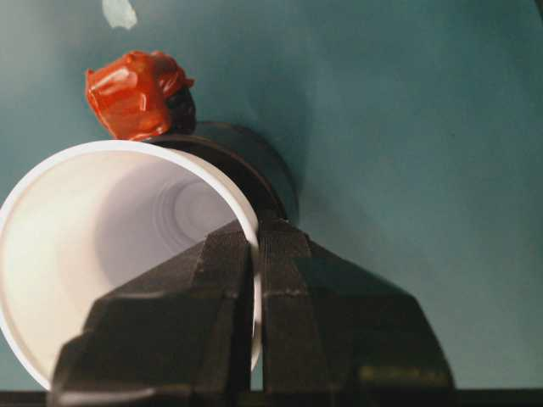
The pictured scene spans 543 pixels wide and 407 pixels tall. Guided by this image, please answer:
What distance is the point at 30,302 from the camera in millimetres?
135

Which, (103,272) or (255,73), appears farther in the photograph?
(255,73)

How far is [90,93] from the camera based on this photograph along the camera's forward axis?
150 millimetres

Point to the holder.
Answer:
(254, 169)

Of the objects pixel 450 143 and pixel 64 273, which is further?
pixel 450 143

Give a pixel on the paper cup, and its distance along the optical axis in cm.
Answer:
(109, 247), 16.1 cm

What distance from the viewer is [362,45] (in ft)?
0.69

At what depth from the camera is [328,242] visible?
237 millimetres

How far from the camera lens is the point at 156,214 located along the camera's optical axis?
0.584 feet

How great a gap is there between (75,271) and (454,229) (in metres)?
0.16

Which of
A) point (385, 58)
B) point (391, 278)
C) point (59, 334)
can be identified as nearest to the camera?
point (59, 334)

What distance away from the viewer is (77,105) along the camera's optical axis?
22.8 centimetres

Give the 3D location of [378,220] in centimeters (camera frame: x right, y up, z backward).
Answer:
(4.2, 0.3, -23.2)

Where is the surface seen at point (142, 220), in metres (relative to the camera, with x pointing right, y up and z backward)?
(-0.046, 0.002, -0.173)

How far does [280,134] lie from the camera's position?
225 mm

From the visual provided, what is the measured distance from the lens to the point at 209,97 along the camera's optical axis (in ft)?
0.73

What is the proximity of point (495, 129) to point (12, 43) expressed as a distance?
0.21 metres

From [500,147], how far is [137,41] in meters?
0.16

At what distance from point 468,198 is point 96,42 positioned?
0.559 feet
